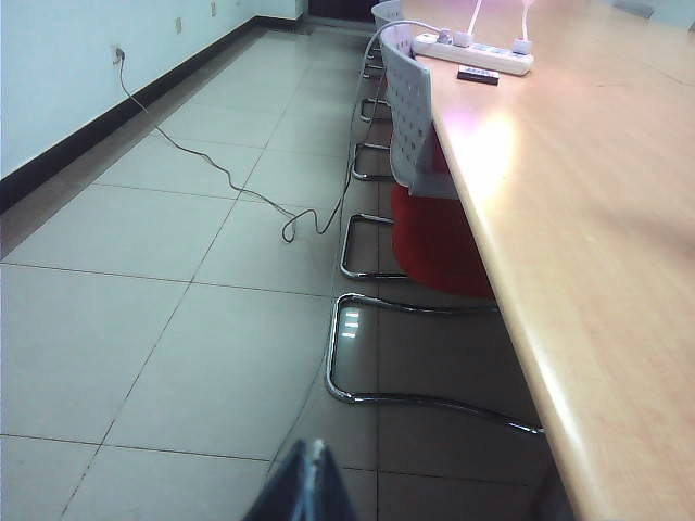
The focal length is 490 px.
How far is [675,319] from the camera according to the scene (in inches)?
14.48

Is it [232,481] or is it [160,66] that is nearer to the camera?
[232,481]

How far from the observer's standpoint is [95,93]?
2.41m

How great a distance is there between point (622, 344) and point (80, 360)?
1.33 meters

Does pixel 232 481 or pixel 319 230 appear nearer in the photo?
pixel 232 481

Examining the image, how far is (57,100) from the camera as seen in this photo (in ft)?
6.96

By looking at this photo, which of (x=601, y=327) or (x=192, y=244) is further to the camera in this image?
(x=192, y=244)

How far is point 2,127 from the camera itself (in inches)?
71.85

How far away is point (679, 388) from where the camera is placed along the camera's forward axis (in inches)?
12.03

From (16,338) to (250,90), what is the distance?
251.8 cm

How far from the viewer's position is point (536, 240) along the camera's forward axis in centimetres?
45.2

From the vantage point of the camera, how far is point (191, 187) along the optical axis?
2161 millimetres

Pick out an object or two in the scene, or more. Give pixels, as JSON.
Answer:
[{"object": "cable", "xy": [218, 167]}]

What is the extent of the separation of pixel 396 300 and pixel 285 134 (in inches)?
61.02

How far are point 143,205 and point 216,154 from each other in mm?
596

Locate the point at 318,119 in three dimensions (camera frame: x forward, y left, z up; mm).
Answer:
(3052, 227, 888)

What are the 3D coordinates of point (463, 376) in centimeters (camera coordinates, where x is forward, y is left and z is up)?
(135.1, -29.7, -31.2)

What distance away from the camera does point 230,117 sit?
9.669 feet
